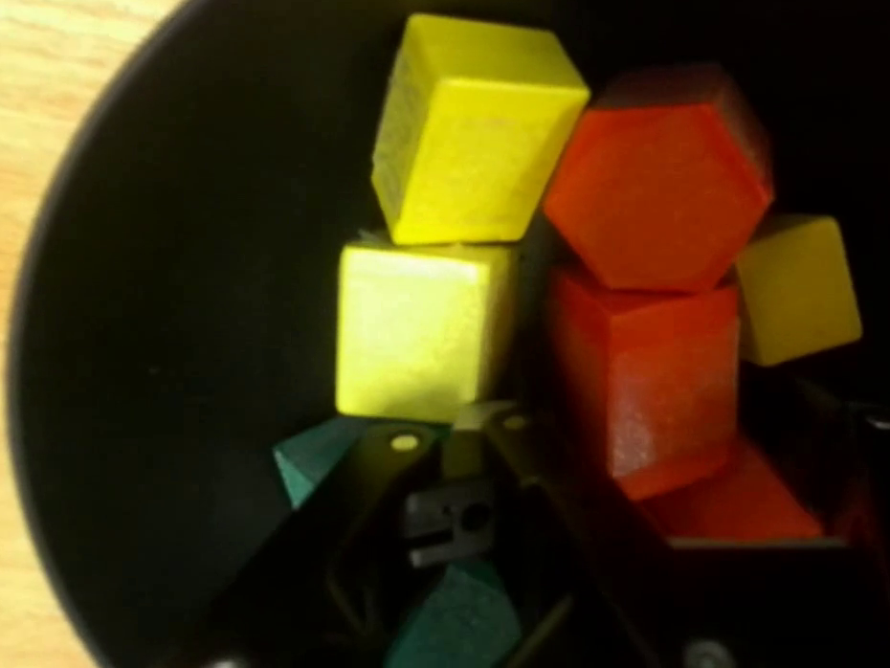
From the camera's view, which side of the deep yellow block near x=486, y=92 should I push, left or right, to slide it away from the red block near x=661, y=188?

Right.

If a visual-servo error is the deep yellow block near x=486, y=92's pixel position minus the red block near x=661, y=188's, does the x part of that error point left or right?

Left.

